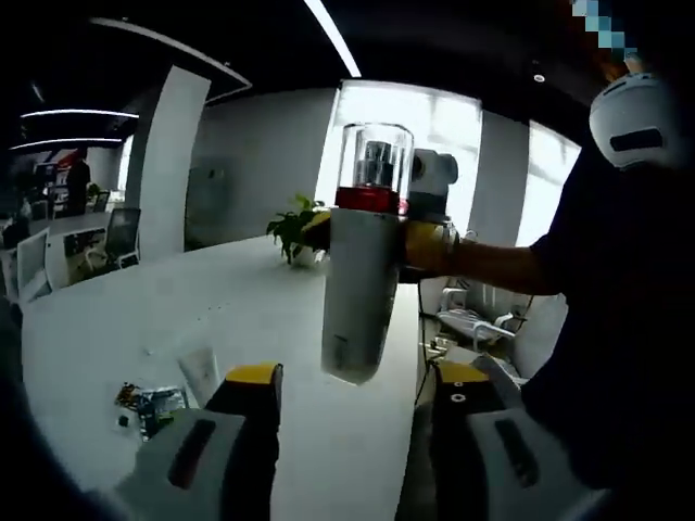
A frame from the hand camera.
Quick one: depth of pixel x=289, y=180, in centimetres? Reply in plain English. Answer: Somewhere near 259 cm.
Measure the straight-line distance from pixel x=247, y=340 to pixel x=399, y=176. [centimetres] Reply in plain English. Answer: 55 cm or so.
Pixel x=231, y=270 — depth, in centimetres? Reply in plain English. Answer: The camera is 92 cm from pixel x=231, y=270.
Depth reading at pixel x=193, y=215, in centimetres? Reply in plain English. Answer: 296 cm, roughly.
